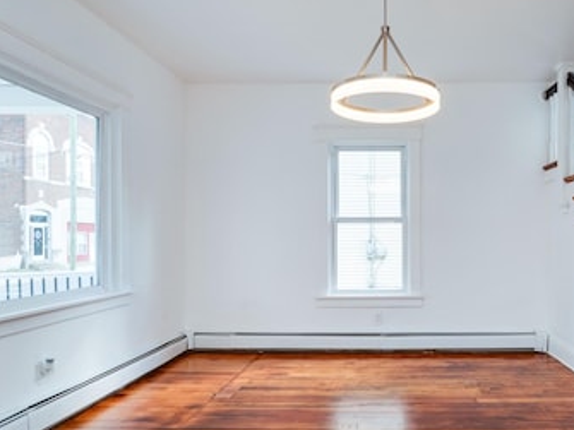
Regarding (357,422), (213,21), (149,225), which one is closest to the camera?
(357,422)

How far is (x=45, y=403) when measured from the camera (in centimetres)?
289

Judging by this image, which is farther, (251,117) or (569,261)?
(251,117)

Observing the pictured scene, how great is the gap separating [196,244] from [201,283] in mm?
379

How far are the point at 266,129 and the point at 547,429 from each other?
11.3ft

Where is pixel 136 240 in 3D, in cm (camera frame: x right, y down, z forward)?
(-111, 21, 396)

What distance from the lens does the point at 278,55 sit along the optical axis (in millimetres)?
3922

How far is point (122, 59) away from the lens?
3.78 m

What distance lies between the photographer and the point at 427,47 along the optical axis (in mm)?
3507

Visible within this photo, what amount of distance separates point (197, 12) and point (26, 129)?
124 cm

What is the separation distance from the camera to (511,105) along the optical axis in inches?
163

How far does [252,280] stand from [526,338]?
2.64 m

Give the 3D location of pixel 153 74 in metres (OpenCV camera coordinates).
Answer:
(-1.04, -1.15, 4.24)

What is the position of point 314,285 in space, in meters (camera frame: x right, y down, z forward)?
(0.29, 0.67, 4.48)

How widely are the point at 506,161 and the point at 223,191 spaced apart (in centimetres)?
270

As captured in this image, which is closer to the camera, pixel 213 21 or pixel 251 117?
pixel 213 21

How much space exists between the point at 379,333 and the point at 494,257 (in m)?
1.30

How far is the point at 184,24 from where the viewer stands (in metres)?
3.51

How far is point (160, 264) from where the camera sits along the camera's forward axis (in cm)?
431

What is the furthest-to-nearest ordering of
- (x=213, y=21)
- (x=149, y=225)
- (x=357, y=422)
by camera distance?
1. (x=149, y=225)
2. (x=213, y=21)
3. (x=357, y=422)

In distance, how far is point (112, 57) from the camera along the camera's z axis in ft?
12.0

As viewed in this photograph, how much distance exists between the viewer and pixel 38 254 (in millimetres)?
3135

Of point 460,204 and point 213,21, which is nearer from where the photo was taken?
point 213,21
